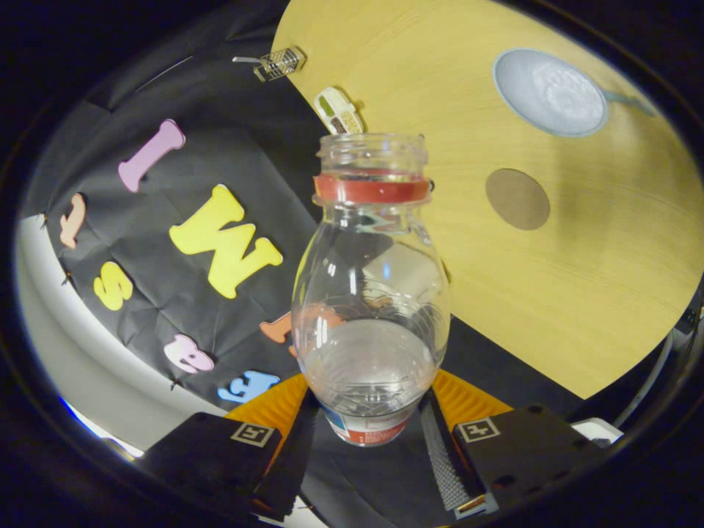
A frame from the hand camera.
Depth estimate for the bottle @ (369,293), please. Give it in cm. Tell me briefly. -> The range from the camera to the bottle @ (369,293) is 7.2 centimetres.
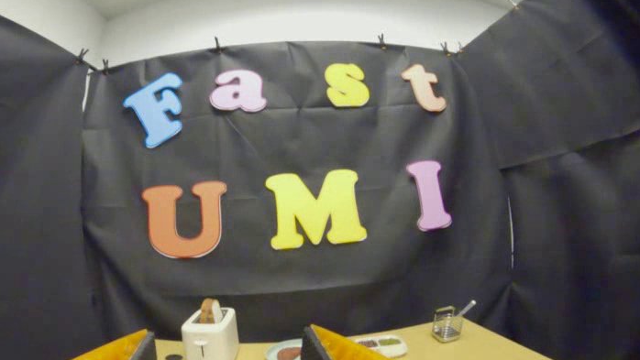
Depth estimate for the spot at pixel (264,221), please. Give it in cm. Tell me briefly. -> The range from the camera to the spot at pixel (264,221) is 101.8 centimetres.
